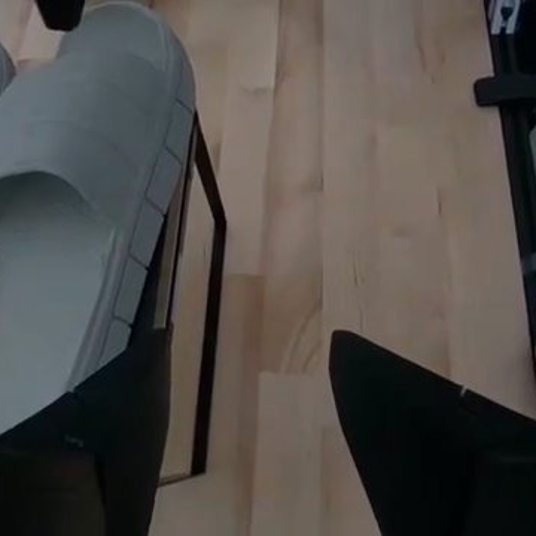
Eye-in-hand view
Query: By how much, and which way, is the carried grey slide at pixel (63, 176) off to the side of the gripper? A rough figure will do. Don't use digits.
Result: Seven centimetres left
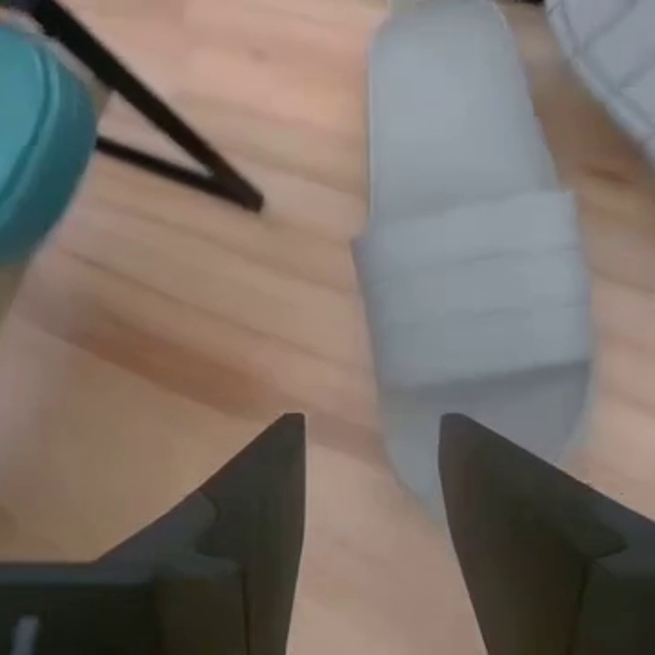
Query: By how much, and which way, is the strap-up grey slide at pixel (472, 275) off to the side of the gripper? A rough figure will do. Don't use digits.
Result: Five centimetres right
